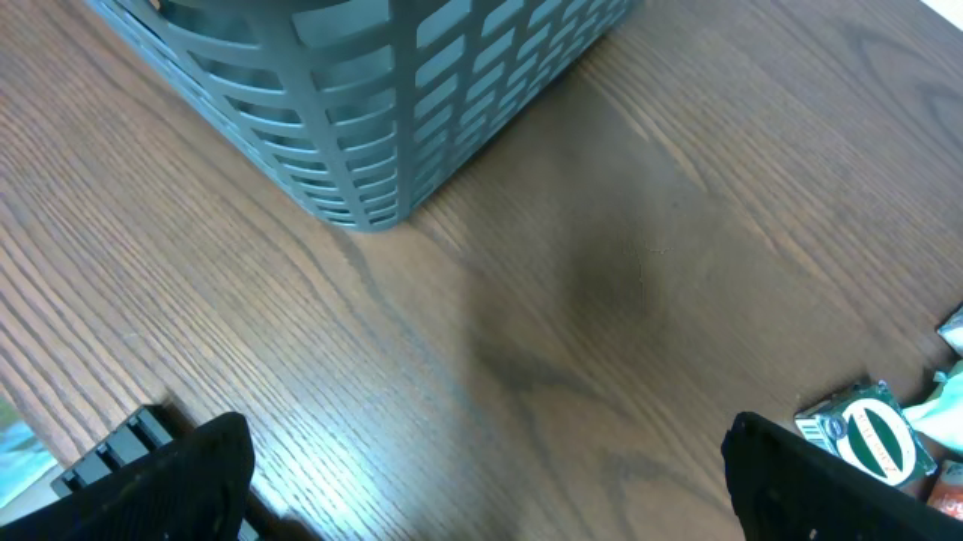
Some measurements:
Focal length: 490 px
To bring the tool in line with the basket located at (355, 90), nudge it left.
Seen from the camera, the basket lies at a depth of 16.8 cm.
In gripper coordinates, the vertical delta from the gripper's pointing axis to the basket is 5.4 cm up.
